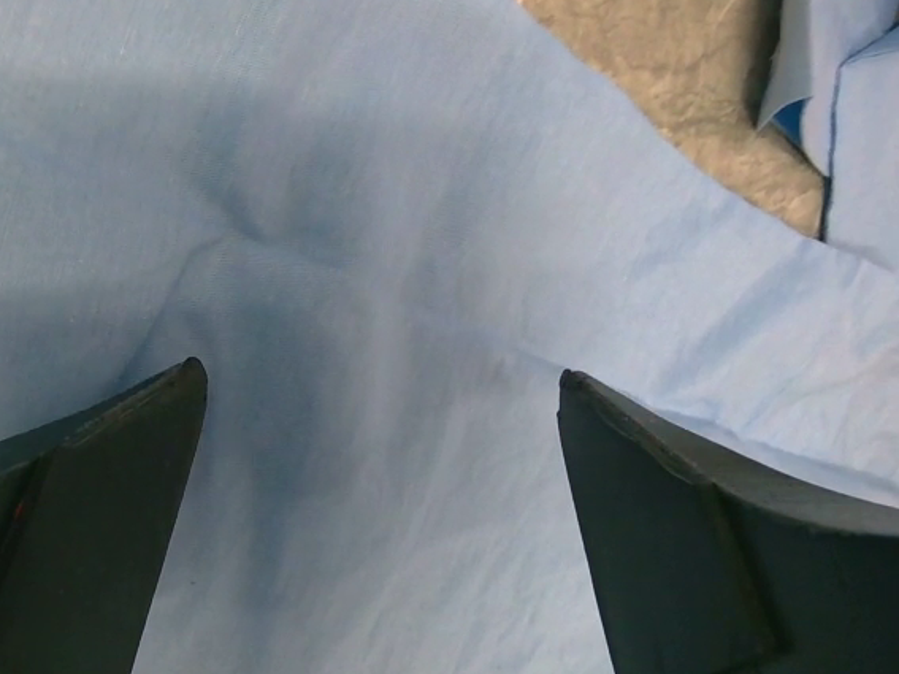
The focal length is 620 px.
<question>Is 0.12 m more than the distance from the fingertips to the wrinkled cloth at pixel (287, 153)?</question>
<answer>yes</answer>
<question>whats the distance gripper tips -> the blue cloth at pixel (841, 88)
Use a full sentence.</question>
<answer>The Euclidean distance from the gripper fingertips to the blue cloth at pixel (841, 88) is 0.262 m.</answer>
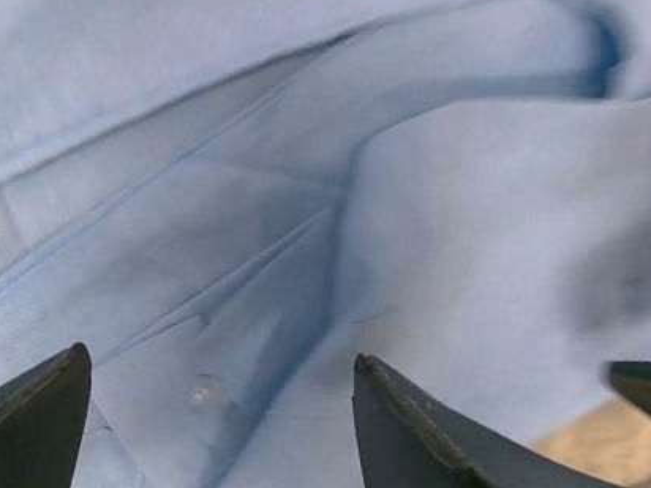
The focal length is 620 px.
<question>Is 0.2 m more than the distance from the fingertips to the light blue shirt at pixel (234, 149)?</question>
<answer>yes</answer>
